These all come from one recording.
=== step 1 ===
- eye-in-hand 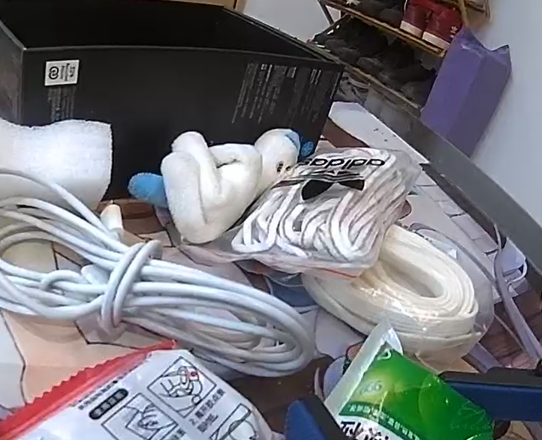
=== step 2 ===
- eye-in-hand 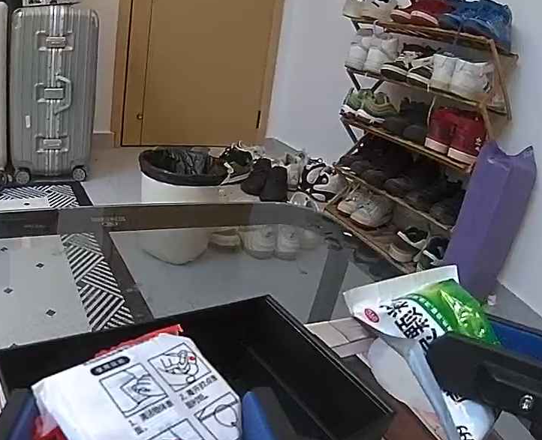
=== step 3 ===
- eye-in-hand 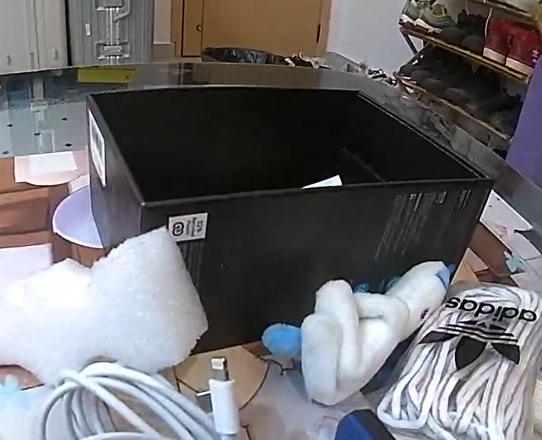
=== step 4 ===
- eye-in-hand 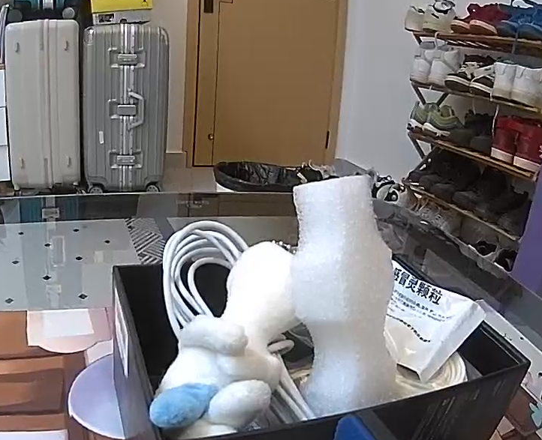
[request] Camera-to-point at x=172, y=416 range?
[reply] 4.8 inches
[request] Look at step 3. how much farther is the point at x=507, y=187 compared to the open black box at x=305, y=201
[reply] 10.6 inches
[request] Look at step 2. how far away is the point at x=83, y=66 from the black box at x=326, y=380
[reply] 67.7 inches
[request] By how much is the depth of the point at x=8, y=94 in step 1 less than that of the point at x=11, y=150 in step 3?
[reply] 6.2 inches
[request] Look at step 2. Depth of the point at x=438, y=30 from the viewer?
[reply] 56.3 inches
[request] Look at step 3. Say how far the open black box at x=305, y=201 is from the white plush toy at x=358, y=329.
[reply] 2.0 inches
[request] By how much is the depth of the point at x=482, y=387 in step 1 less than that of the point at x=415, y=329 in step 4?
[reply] 2.9 inches
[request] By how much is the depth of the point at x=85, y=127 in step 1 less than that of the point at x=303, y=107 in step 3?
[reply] 5.3 inches
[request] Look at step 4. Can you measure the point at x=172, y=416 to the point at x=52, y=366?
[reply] 6.1 inches
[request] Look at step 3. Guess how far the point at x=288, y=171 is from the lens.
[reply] 11.9 inches
